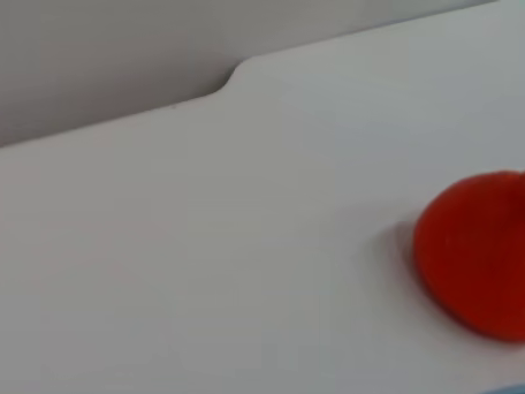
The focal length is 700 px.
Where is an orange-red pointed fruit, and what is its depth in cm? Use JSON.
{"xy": [492, 267], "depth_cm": 32.3}
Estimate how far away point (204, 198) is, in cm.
36.8
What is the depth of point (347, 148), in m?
0.43
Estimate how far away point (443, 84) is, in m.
0.51
